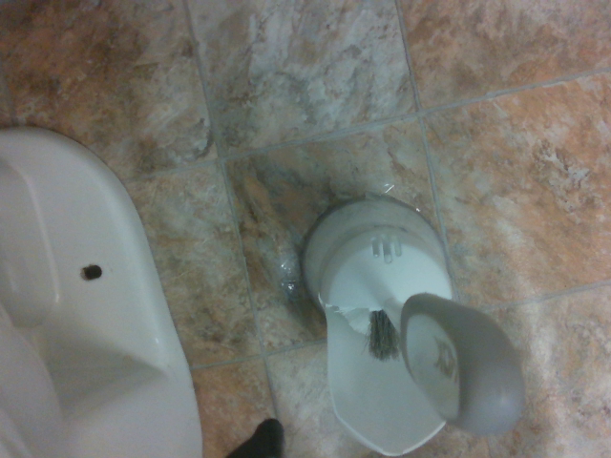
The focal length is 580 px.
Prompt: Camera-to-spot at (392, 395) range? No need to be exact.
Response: 443 mm

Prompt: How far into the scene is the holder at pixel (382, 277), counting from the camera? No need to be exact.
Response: 392 mm

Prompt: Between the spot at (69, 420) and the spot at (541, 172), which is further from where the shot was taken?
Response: The spot at (541, 172)

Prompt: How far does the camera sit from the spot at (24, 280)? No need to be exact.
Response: 552 mm

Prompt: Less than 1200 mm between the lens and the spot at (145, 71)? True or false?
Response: True

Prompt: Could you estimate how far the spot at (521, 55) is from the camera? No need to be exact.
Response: 553 mm

